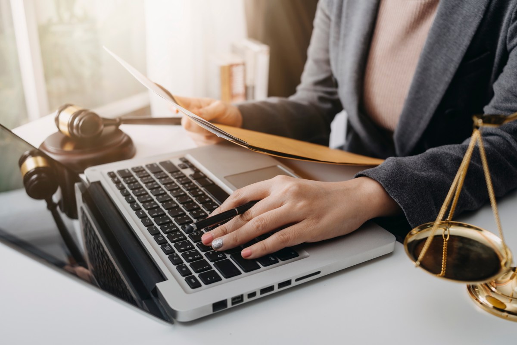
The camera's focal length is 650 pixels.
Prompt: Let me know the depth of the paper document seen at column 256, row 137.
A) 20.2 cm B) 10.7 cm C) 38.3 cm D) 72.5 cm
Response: D

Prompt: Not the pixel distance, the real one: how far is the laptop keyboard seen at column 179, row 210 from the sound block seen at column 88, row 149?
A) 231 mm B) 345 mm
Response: A

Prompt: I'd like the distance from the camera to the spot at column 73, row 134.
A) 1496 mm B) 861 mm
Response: B

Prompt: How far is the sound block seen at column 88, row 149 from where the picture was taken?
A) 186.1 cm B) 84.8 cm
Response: B

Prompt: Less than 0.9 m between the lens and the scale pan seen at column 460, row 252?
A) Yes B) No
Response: A

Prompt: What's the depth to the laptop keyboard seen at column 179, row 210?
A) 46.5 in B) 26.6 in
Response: B

